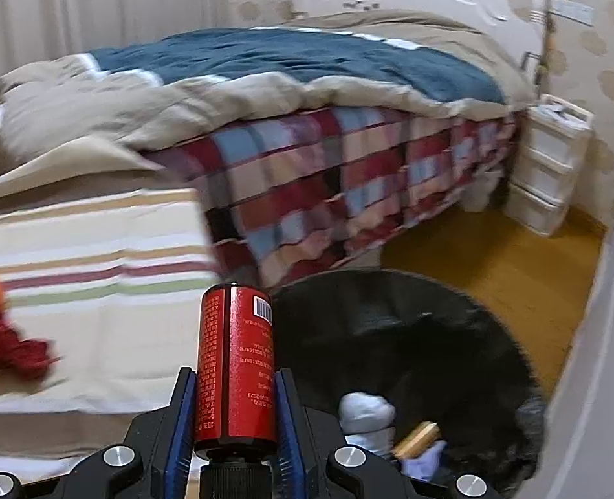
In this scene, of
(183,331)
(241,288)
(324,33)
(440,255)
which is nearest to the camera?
(241,288)

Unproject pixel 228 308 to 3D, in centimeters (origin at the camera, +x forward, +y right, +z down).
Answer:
(11.6, -2.3, 1.7)

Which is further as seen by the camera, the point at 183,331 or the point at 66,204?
the point at 66,204

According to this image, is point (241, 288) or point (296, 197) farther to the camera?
point (296, 197)

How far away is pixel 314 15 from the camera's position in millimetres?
2257

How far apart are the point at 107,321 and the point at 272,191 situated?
44.8cm

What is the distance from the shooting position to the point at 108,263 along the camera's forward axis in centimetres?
27.1

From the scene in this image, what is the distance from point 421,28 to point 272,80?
1379 millimetres

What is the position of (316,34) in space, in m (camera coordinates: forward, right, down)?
(1.568, 0.077, -0.936)

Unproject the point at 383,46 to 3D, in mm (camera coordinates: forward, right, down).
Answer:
(1341, 310, -755)

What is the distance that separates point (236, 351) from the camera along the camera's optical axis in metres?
0.107

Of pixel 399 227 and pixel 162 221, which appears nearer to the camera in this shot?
pixel 162 221

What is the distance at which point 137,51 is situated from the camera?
3.574 ft

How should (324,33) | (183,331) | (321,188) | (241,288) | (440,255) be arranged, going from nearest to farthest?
(241,288) < (183,331) < (321,188) < (440,255) < (324,33)

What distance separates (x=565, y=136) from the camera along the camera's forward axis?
1.365 metres

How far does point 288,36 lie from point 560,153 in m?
1.226

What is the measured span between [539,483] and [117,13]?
8.092ft

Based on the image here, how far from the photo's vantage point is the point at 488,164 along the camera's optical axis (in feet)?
4.654

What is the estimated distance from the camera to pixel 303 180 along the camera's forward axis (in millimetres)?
691

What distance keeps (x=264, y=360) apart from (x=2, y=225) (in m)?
0.352

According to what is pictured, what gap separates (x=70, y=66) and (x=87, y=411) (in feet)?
3.694

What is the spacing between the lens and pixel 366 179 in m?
0.838

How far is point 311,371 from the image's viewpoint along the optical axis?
1.258 ft
